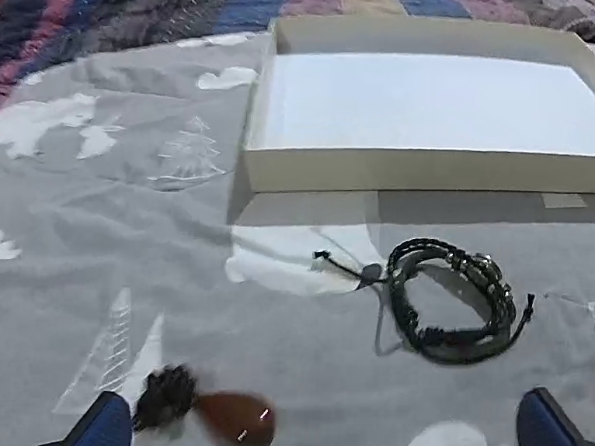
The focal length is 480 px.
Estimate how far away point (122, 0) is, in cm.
134.9
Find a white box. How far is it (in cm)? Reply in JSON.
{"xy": [358, 103], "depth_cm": 38.6}
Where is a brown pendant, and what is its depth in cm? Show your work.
Position in the image: (241, 418)
Edge pixels: (230, 443), (236, 392)
Size in the image = sqrt((236 - 230)**2 + (443 - 392)**2) = 51 px
True size ~ 2.3 cm
Depth = focal length * true size / size in the image = 480 * 2.3 / 51 = 21.6 cm
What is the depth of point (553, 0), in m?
1.199
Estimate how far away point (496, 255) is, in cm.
27.1
